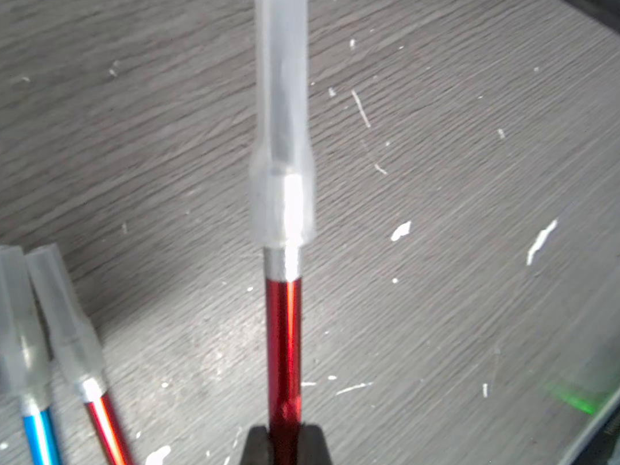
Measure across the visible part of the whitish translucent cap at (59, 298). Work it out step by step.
True size ≈ 4.3 cm
Opposite edges: (42, 247), (87, 381)
Apparent size = sqrt((87 - 42)^2 + (381 - 247)^2) = 141 px
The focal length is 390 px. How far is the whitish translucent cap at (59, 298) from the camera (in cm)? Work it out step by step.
Distance = focal length * true size / apparent size = 390 * 4.3 / 141 = 11.9 cm
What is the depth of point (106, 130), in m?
0.122
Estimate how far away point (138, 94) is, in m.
0.125
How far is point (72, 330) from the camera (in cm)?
12.0
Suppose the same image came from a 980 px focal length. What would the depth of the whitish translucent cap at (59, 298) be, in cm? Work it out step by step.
Distance = focal length * true size / apparent size = 980 * 4.3 / 141 = 29.9 cm
